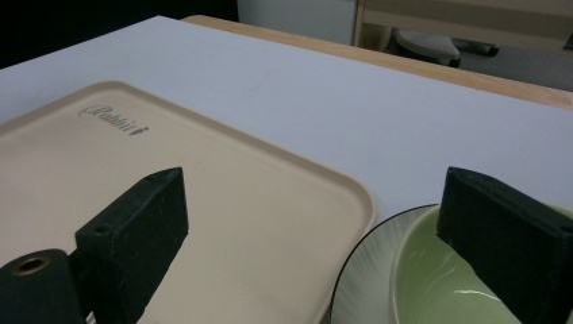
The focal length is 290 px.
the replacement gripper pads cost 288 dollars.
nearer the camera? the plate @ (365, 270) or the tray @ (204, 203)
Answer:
the plate
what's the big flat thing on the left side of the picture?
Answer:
a beige tray
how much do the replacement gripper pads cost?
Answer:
288 dollars
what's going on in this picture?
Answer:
a gripper's two dark jaws are held over a pale table with a beige tray, a plate and a light green bowl on it.
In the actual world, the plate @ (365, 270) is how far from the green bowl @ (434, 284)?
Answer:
3.5 centimeters
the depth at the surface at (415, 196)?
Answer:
23.5 centimeters
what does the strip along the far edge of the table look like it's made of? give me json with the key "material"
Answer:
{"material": "wood"}
